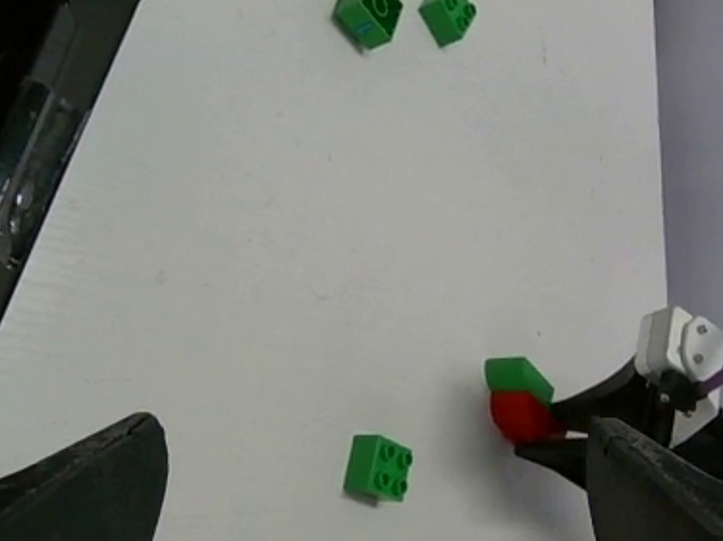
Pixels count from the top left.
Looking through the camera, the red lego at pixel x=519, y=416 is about 20.5 in away.
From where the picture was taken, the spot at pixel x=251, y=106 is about 16.1 in away.
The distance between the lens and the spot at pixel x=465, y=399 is 20.4 in.
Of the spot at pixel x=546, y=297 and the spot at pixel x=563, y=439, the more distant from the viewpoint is the spot at pixel x=546, y=297.
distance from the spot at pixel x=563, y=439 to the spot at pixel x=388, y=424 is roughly 5.7 in
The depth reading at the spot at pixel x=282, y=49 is 17.1 in.
